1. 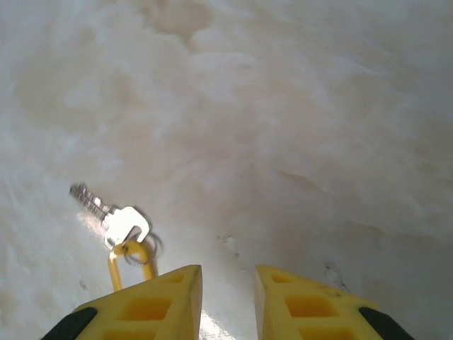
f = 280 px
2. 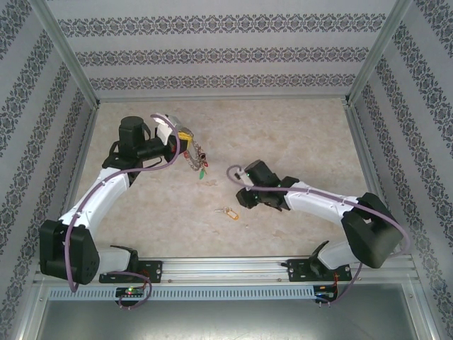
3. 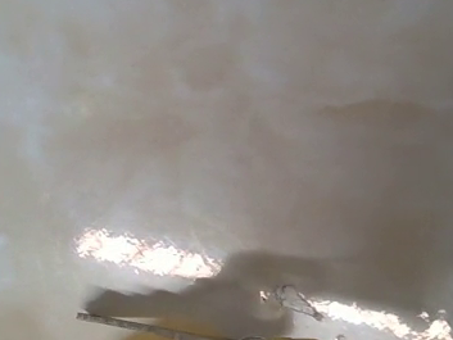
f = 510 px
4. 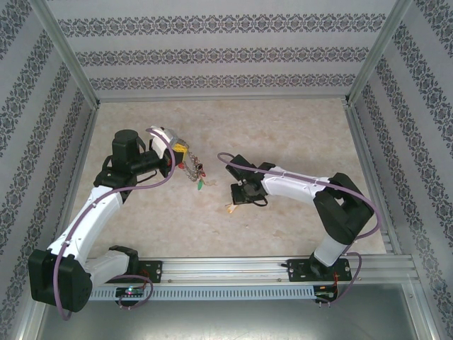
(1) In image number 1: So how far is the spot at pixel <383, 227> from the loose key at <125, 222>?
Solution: 0.132 meters
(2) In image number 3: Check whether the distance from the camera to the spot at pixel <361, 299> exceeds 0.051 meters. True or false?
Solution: True
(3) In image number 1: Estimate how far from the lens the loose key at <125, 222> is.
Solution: 0.151 meters
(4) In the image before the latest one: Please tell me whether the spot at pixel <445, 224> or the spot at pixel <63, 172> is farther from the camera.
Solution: The spot at pixel <63, 172>
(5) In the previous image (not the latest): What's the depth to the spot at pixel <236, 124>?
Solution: 0.111 meters
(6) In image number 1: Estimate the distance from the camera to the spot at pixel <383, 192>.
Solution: 0.134 meters
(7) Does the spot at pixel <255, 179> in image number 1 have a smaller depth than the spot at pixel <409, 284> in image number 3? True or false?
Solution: False
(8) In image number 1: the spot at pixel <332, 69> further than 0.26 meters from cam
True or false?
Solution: False
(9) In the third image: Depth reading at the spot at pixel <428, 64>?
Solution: 0.097 meters
